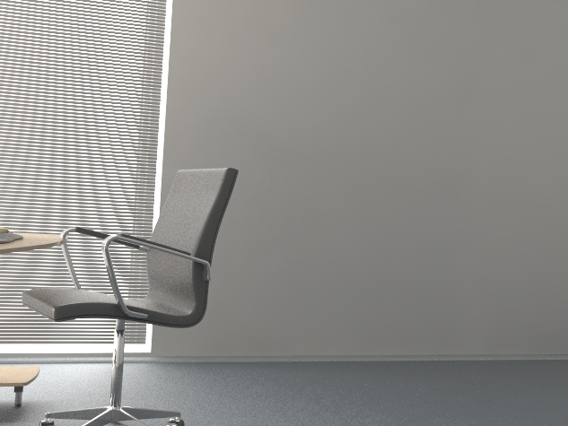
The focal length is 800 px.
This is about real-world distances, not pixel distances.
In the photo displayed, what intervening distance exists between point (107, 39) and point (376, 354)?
8.16ft

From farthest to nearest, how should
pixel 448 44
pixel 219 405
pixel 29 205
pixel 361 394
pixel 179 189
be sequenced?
pixel 448 44 > pixel 29 205 > pixel 361 394 > pixel 219 405 > pixel 179 189

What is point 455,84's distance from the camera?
510 cm

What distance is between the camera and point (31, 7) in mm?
4427

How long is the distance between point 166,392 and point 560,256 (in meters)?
2.91

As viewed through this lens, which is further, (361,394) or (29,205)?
(29,205)

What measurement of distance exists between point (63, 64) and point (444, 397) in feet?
8.99

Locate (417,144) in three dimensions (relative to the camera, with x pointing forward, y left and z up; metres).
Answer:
(5.03, -0.85, 0.43)

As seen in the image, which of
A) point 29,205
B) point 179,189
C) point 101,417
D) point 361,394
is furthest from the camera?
point 29,205

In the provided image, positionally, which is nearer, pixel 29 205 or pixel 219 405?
pixel 219 405

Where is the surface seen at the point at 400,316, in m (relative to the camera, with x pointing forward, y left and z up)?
(5.01, -0.74, -0.65)

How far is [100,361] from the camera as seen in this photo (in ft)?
14.7

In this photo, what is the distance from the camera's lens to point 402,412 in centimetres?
367

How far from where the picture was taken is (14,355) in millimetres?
4372

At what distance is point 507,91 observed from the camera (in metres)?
5.21

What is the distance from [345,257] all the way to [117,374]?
2142mm

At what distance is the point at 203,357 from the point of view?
4645 millimetres

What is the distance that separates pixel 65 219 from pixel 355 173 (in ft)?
5.68

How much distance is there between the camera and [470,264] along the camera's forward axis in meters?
5.15

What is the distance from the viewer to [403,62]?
16.4ft

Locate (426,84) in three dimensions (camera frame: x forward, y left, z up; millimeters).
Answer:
(5036, -913, 821)

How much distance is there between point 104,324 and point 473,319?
2.33 metres

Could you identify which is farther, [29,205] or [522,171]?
[522,171]
